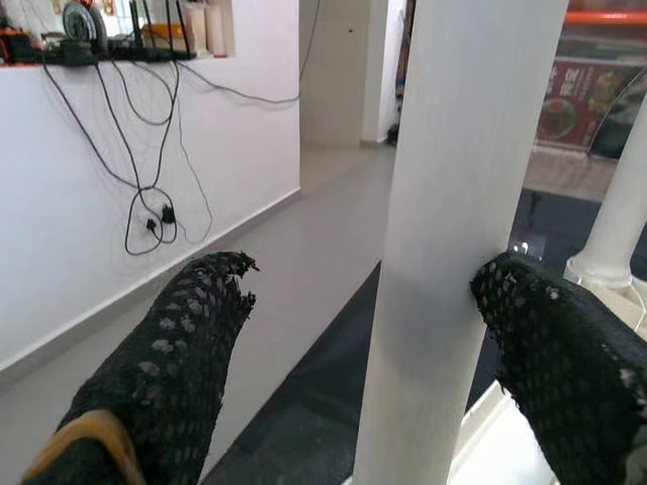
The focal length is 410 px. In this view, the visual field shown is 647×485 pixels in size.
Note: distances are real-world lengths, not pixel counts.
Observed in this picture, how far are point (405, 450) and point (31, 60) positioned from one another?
4.155 ft

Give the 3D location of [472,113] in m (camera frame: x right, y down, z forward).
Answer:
(0.030, -0.025, 0.083)

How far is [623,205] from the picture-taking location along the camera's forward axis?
0.380 meters

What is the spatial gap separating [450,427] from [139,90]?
1372 millimetres

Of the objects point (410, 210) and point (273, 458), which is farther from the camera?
point (273, 458)

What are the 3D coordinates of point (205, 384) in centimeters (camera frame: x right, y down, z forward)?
(-2.0, 2.4, 6.7)

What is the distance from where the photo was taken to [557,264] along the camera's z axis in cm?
45.0

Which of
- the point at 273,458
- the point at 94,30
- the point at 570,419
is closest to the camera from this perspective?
the point at 570,419

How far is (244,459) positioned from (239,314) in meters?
0.194

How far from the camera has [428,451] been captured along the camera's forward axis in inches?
4.44

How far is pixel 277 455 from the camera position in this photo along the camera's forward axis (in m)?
0.244

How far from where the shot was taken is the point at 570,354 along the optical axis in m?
0.066

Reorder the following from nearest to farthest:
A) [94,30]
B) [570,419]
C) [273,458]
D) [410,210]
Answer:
1. [570,419]
2. [410,210]
3. [273,458]
4. [94,30]

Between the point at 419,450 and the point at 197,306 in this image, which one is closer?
the point at 197,306

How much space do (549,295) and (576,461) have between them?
0.087 feet

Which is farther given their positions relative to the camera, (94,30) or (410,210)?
(94,30)

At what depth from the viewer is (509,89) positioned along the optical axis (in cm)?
8.1

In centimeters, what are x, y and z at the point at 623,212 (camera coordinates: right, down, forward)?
(27.7, -2.3, 38.1)

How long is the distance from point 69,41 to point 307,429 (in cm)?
118.1

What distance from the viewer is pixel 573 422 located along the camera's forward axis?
2.51 inches

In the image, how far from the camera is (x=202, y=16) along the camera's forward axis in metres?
1.438

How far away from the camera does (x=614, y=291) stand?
0.380m

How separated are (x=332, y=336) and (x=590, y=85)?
0.845 meters
